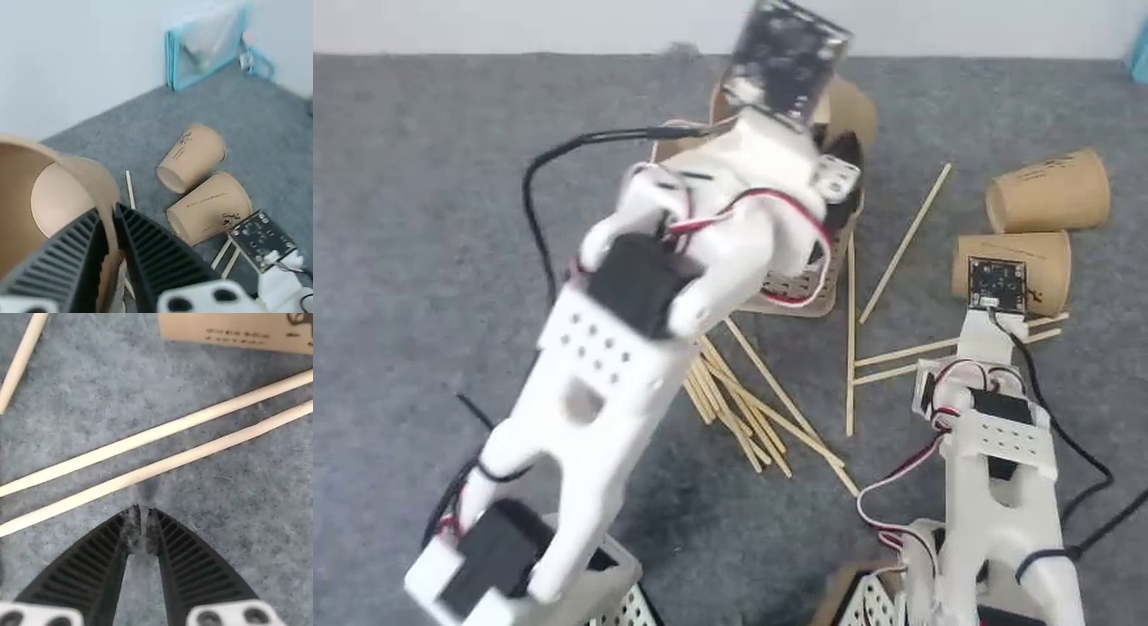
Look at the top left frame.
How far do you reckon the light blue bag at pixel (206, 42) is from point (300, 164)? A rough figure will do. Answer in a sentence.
Point (300, 164) lies at a distance from the light blue bag at pixel (206, 42) of about 29cm.

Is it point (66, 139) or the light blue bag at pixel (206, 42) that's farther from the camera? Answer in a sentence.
As for point (66, 139) and the light blue bag at pixel (206, 42), the farther away is the light blue bag at pixel (206, 42).

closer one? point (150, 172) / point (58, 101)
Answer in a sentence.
In this photo, of point (150, 172) and point (58, 101), the one closer to the camera is point (150, 172).

